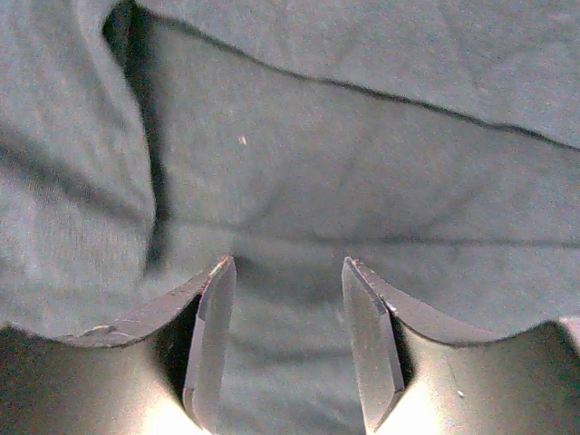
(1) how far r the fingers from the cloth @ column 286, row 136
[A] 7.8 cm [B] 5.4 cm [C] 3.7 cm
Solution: B
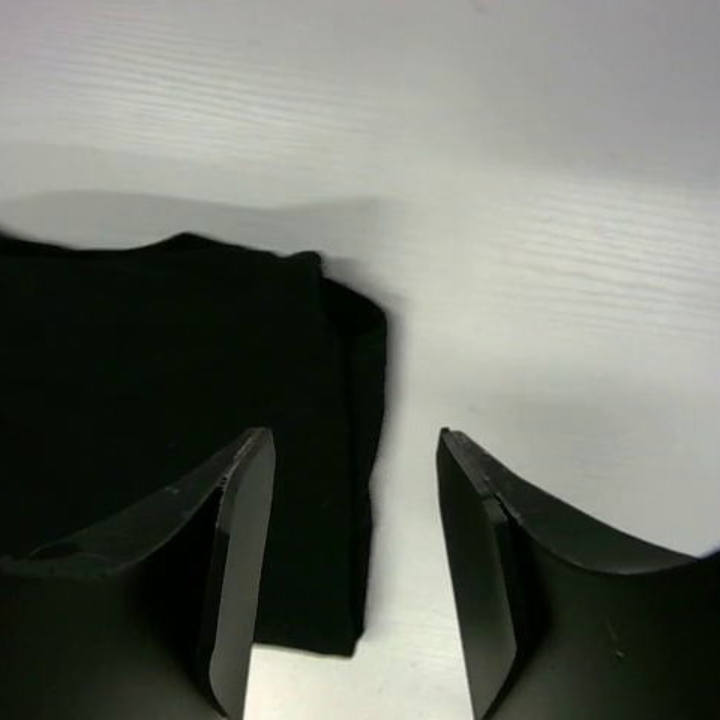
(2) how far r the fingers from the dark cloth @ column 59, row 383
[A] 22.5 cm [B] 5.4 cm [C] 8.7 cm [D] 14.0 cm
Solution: A
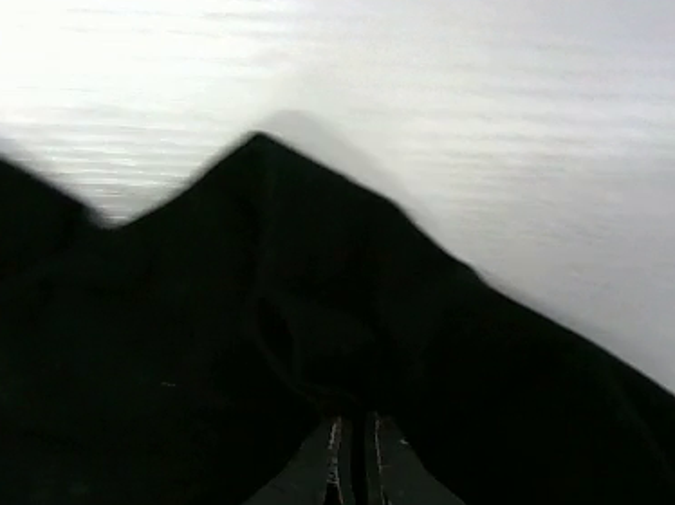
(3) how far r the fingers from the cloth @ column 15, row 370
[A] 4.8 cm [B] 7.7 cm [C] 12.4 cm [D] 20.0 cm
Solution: B
